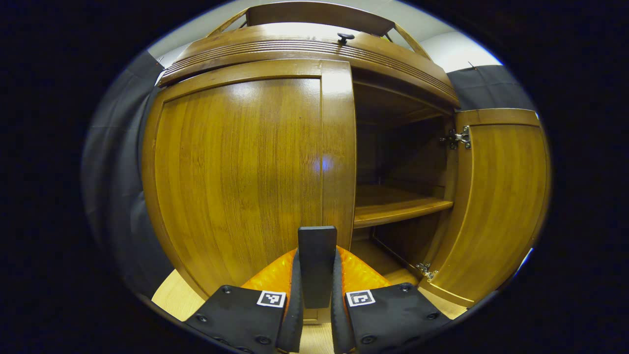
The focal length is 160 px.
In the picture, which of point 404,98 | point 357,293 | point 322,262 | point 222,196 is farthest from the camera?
point 404,98

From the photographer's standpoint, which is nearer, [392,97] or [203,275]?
[203,275]

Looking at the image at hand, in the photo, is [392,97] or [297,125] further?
[392,97]

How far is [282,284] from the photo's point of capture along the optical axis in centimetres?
7.8

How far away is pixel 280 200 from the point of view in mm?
156

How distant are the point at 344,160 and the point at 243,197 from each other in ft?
0.37

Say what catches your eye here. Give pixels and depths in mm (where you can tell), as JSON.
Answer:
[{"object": "small knob", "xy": [345, 36]}, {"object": "wooden shoe cabinet", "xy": [305, 49]}, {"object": "shelf", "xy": [398, 206], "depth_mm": 258}]

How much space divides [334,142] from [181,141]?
0.573 feet

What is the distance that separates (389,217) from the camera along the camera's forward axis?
0.21 metres

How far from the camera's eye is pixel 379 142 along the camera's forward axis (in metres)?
0.53

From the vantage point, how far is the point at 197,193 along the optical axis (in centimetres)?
14.0

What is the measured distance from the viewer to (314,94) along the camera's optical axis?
14.3 centimetres

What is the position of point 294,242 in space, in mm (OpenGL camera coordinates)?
(-21, -81, -164)

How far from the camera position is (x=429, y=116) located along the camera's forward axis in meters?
0.27

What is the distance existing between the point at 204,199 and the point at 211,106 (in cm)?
11.7

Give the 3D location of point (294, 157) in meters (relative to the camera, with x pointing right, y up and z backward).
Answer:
(-0.018, 0.025, -0.152)

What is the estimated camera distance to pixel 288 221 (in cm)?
16.1

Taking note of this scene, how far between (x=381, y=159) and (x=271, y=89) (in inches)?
19.49
